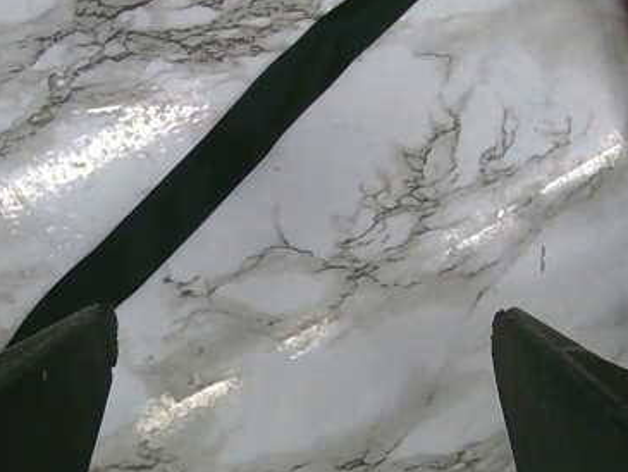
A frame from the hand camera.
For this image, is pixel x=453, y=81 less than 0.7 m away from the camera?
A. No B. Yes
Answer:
B
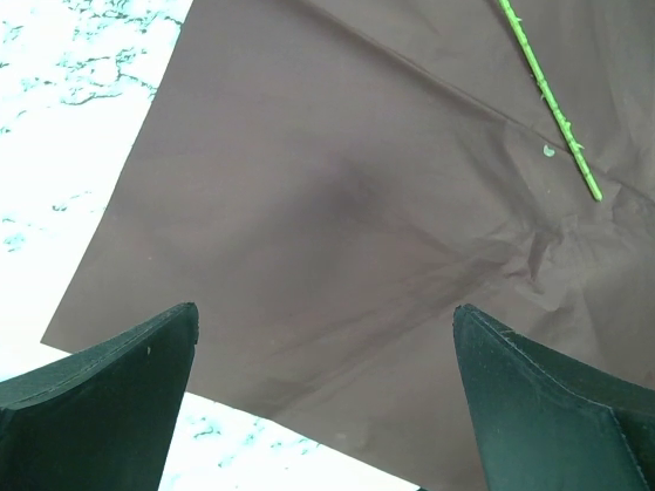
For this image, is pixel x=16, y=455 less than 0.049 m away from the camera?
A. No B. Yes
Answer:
A
